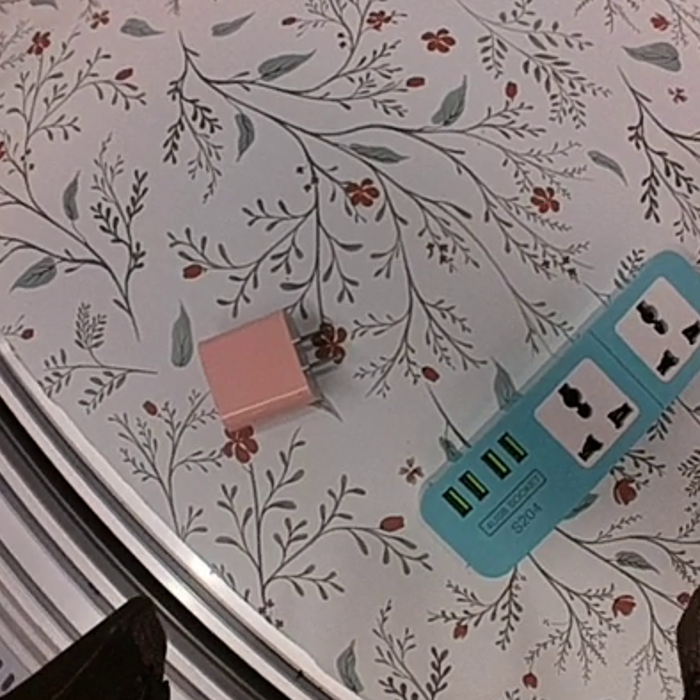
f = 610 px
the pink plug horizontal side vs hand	left
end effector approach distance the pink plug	6.1 in
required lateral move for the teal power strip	right
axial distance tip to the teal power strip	5.5 in
